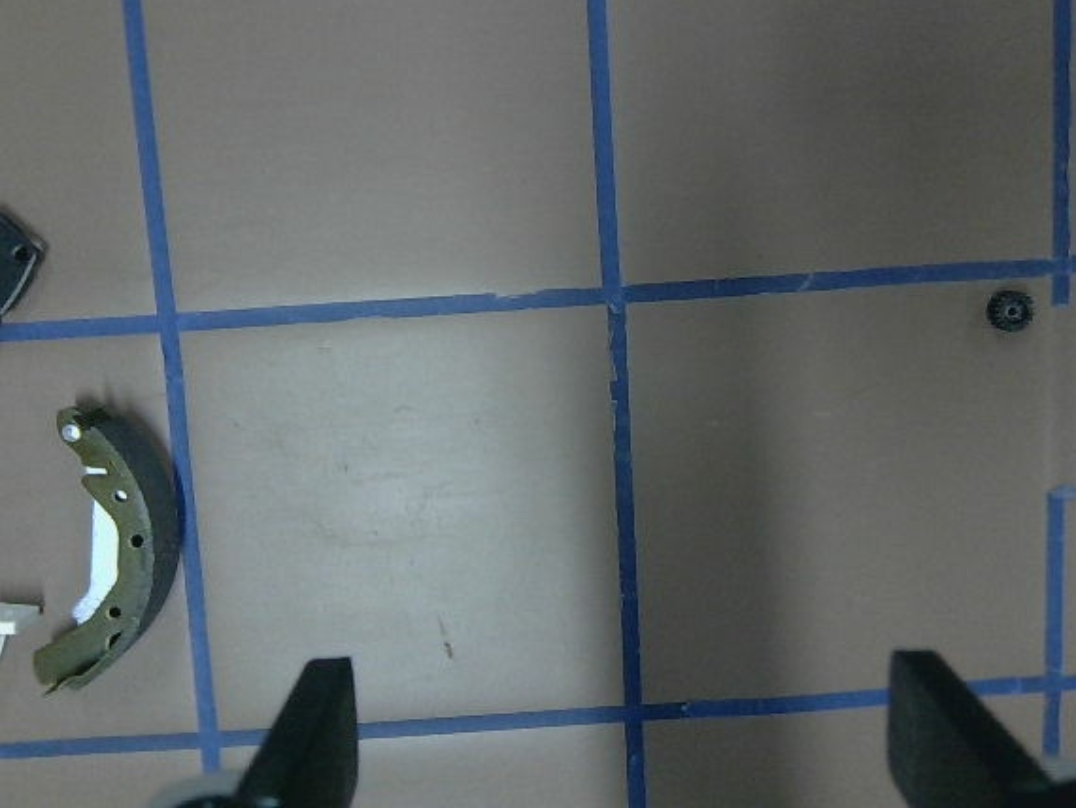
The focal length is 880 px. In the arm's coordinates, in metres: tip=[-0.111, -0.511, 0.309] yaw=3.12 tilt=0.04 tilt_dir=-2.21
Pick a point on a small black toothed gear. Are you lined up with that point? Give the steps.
Small black toothed gear: at (1010, 308)
Where the gripper would land: (562, 418)
Error right in the image ≈ 0.242 m
Error up in the image ≈ 0.054 m
Image right, in the arm's axes = (cos(yaw), sin(yaw)) = (cos(3.12), sin(3.12)) = (-1.000, 0.022)
Image up, in the arm's axes = (-sin(yaw), cos(yaw)) = (-0.022, -1.000)
Move = error right × image right + error up × image up = 0.242 × (-1.000, 0.022) + 0.054 × (-0.022, -1.000) = (-0.243, -0.049) m
Target = tip + move = (-0.111, -0.511) + (-0.243, -0.049) = (-0.354, -0.560) m
Distance to move = √((-0.243)² + (-0.049)²) = 0.248 m
Lined up (within 0.02 m)? 0.248 ≥ 0.02, so no
